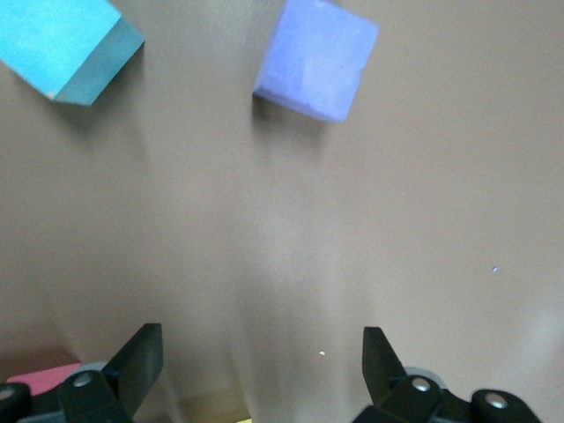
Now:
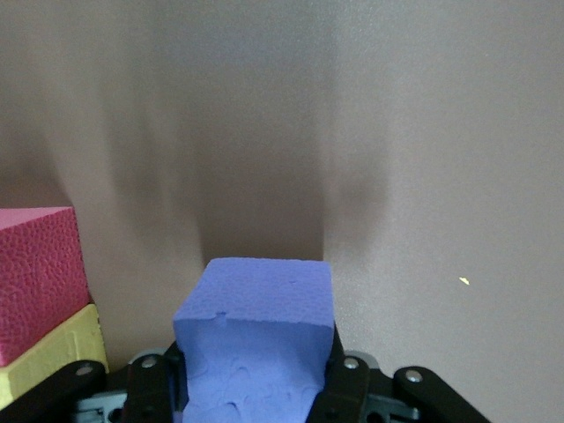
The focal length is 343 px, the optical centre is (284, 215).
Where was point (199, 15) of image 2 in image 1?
[150, 249]
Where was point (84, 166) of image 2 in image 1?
[86, 339]
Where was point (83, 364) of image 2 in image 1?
on the gripper
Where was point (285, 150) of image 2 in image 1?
[213, 309]
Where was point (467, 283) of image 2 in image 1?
[323, 354]
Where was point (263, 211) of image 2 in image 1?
[205, 342]
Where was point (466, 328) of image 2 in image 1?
[327, 375]
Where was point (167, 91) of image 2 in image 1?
[136, 290]
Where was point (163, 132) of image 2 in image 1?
[137, 312]
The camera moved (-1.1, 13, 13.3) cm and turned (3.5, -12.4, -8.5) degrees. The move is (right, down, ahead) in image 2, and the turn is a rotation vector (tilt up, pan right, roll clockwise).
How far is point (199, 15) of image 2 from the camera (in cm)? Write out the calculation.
In image 1: (150, 249)
Lens distortion: small
Without the rotation = (150, 249) rotated by (-3.5, 12.4, 8.5) degrees = (224, 254)
Parallax in y = 254 - 15 = 239 px
Pixels from centre = 254 - 215 = 39 px
Depth = (focal length * move down - pixels from centre * move ahead) / parallax = (343 * 13 - 39 * 13.3) / 239 = (4459 - 518.7) / 239 = 3940.3 / 239 = 16.5 cm
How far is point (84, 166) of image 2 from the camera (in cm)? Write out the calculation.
In image 1: (86, 339)
Lens distortion: small
Without the rotation = (86, 339) rotated by (-3.5, 12.4, 8.5) degrees = (156, 326)
Parallax in y = 326 - 166 = 160 px
Pixels from centre = 326 - 215 = 111 px
Depth = (focal length * move down - pixels from centre * move ahead) / parallax = (343 * 13 - 111 * 13.3) / 160 = (4459 - 1476.3) / 160 = 2982.7 / 160 = 18.6 cm
